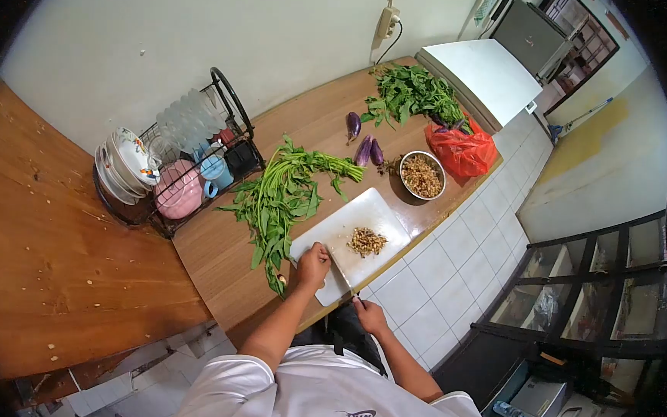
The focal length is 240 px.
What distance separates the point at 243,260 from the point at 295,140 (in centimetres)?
45.8

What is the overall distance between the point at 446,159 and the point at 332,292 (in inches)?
25.96

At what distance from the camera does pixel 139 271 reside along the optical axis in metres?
0.427

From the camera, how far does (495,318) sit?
4.353 ft

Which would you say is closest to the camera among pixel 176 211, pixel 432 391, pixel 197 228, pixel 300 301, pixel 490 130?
pixel 432 391

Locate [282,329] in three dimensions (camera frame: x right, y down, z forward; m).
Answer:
(-0.108, 0.257, 0.449)

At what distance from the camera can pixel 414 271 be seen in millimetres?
1487

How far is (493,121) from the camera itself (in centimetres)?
87.7

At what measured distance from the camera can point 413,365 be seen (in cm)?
43.3

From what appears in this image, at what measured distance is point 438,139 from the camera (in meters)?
0.847

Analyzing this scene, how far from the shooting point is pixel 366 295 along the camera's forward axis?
4.658 feet

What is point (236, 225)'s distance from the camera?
72.6 centimetres

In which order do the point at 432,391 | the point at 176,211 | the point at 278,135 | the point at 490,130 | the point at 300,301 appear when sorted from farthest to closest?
1. the point at 490,130
2. the point at 278,135
3. the point at 176,211
4. the point at 300,301
5. the point at 432,391

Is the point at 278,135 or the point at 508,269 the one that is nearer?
the point at 278,135

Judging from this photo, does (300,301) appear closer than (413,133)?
Yes

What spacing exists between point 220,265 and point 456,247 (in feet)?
5.192

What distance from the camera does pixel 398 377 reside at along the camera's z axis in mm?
424

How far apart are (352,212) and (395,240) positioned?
0.173 m

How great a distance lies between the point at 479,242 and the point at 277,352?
1.737 metres

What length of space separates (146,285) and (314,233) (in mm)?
524

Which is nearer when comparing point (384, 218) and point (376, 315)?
point (376, 315)

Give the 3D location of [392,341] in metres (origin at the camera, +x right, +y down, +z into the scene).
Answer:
(0.150, 0.326, 0.502)

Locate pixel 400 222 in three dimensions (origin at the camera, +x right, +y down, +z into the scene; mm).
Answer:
(228, 46, 783)
